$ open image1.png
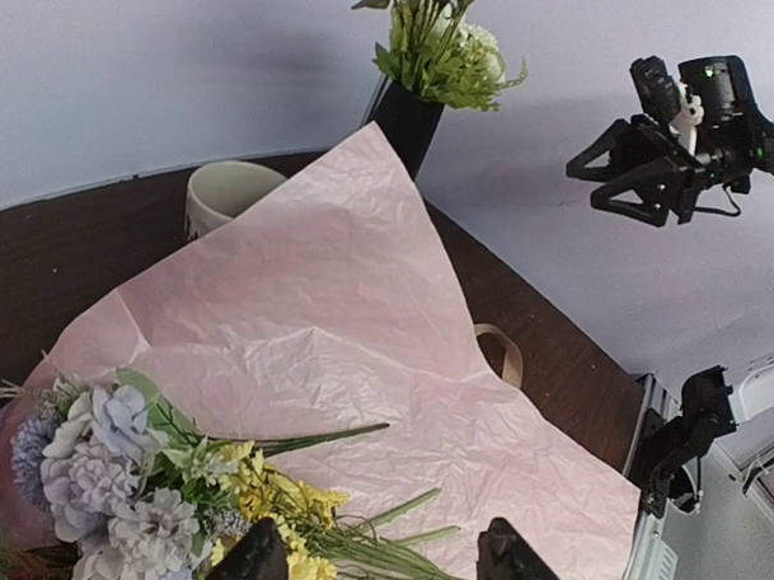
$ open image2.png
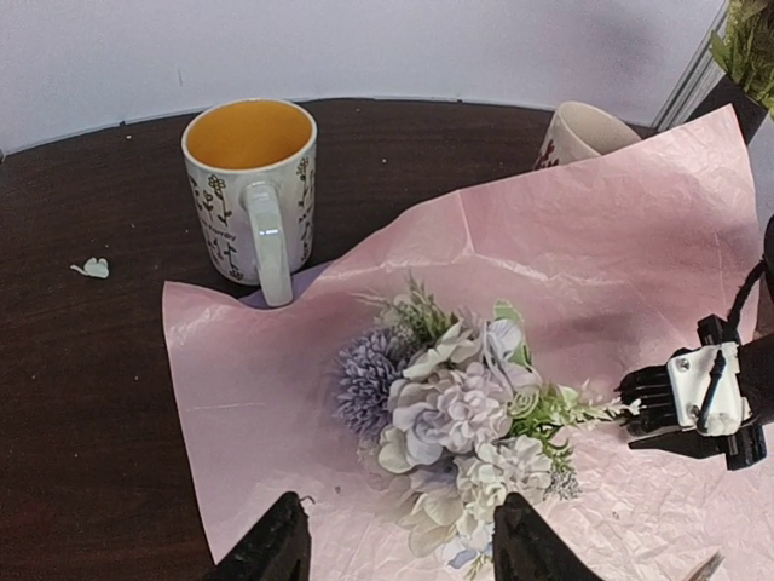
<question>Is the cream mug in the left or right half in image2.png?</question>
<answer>left</answer>
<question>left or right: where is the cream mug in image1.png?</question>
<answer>left</answer>
